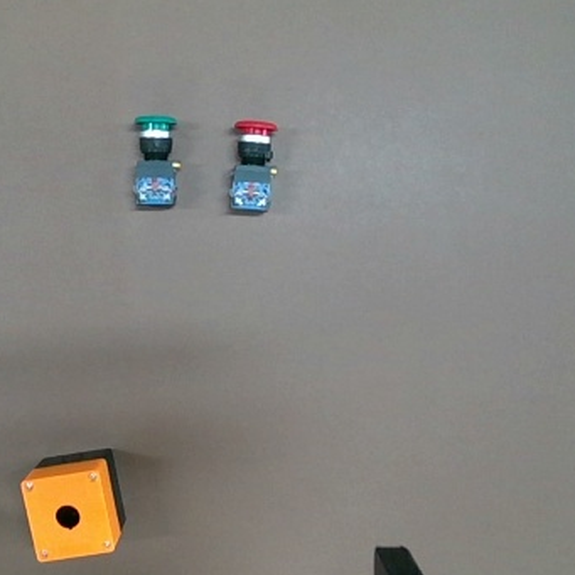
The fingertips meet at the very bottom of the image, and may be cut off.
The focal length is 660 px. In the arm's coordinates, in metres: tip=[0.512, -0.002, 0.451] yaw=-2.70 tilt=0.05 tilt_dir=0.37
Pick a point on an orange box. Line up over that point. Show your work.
Orange box: pixel (71, 493)
Going straight down, the gripper lands at: (234, 330)
Gap right in the picture ~ -0.145 m
Gap up in the picture ~ -0.137 m
Picture right, in the arm's axes = (cos(yaw), sin(yaw)) = (cos(-2.70), sin(-2.70)) = (-0.904, -0.427)
Picture up, in the arm's axes = (-sin(yaw), cos(yaw)) = (0.427, -0.904)
Move = gap right * picture right + gap up * picture up = -0.145 * (-0.904, -0.427) + (-0.137) * (0.427, -0.904) = (0.073, 0.186) m
New position = tip + move = (0.512, -0.002) + (0.073, 0.186) = (0.585, 0.184) m
Distance to move = sqrt(0.073**2 + 0.186**2) = 0.200 m
Already lined up (within 0.02 m)? 0.200 >= 0.02, so no
